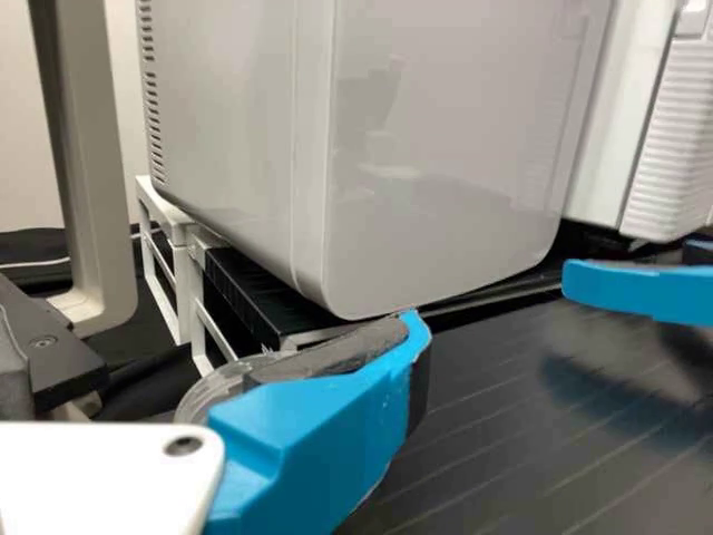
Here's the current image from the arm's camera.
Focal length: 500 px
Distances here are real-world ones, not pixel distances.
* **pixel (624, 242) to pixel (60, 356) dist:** 46.2 centimetres
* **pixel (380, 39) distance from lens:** 26.5 centimetres
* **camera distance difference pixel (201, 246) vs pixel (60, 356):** 24.1 centimetres
